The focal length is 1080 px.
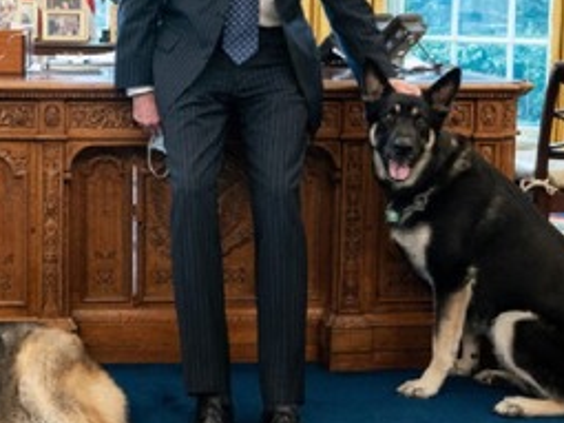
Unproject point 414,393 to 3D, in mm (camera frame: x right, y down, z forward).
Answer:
(357, 497, 3116)

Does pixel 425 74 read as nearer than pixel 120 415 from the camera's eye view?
No

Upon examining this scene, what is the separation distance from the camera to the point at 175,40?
8.98 feet

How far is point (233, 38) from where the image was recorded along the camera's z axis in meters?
2.73

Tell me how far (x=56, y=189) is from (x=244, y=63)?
72 centimetres

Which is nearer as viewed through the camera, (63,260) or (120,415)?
(120,415)

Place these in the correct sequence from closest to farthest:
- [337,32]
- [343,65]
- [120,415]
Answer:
[120,415], [337,32], [343,65]

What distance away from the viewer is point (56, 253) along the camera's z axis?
10.2 ft

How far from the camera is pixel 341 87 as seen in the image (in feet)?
10.4

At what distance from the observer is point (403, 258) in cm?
328

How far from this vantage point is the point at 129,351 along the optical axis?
3239mm

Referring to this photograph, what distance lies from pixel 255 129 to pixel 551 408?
41.8 inches

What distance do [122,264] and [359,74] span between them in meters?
0.89

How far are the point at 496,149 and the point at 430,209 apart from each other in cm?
45

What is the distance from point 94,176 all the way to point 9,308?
460 mm

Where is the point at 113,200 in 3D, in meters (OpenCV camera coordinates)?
(-0.50, -0.03, 3.16)

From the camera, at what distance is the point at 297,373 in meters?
2.68

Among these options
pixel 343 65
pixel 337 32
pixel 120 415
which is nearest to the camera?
pixel 120 415

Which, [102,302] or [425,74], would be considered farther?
[425,74]

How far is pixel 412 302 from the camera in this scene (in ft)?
11.0

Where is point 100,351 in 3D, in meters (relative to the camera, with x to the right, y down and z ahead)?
(-0.54, 0.42, 3.22)

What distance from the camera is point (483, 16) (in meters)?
6.93

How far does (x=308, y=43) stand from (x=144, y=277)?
2.93ft
